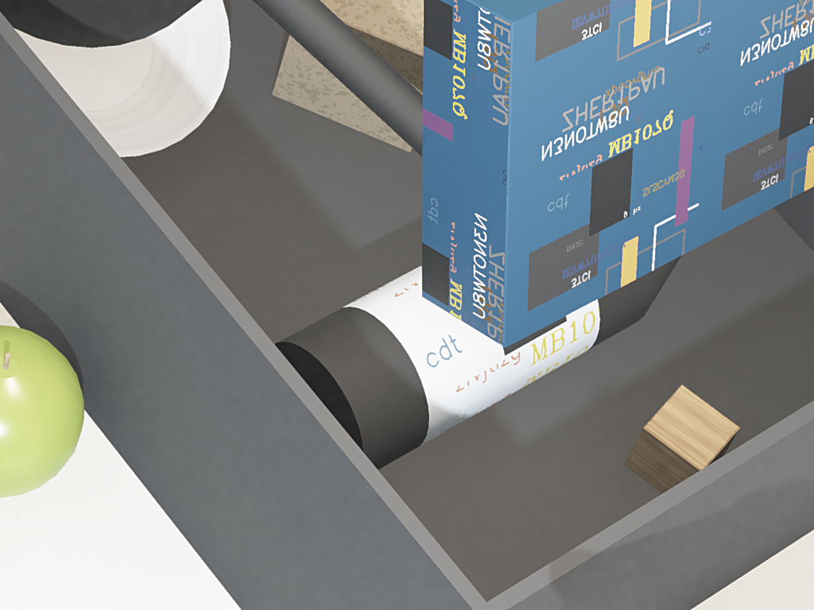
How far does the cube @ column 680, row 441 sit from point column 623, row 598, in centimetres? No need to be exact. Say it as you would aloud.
fourteen centimetres
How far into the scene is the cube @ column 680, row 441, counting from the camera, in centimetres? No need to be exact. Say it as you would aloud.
one hundred forty centimetres
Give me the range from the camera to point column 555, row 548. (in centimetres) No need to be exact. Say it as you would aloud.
one hundred thirty-nine centimetres
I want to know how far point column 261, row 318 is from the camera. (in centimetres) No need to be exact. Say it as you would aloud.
one hundred forty-three centimetres
